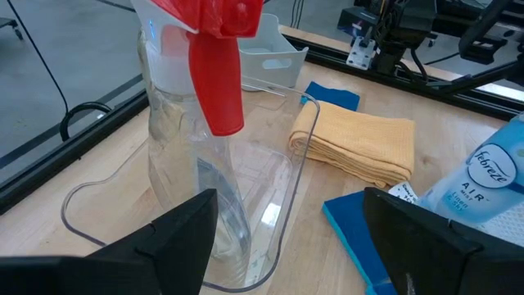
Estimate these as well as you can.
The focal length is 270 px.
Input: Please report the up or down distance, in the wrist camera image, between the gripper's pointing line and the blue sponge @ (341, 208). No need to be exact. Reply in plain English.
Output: 5 inches down.
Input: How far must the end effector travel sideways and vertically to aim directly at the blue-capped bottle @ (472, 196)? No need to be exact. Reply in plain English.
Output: Move 7 inches right and 3 inches down to align with the blue-capped bottle @ (472, 196).
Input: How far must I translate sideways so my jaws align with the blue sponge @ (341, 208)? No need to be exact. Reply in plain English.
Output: Around 3 inches right.
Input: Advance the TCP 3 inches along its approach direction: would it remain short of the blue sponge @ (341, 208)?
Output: Yes
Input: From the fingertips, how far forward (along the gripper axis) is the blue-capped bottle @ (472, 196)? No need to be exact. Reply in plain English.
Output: About 5 inches, forward only.
